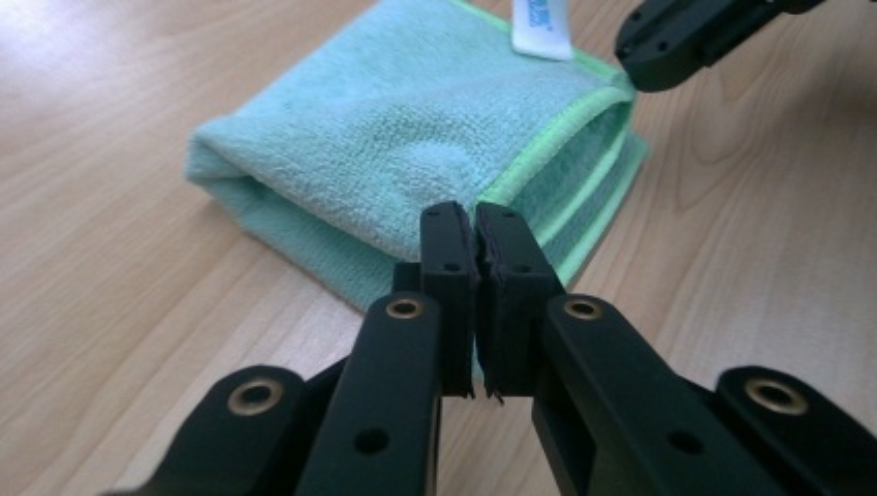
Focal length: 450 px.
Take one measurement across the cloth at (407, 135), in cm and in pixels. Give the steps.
Real span ≈ 12.5 cm
Edge pixels: (300, 64), (586, 254)
Apparent span = √((586 - 300)² + (254 - 64)²) = 343 px
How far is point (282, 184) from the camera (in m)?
0.13
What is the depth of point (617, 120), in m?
0.16
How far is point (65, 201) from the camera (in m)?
0.16
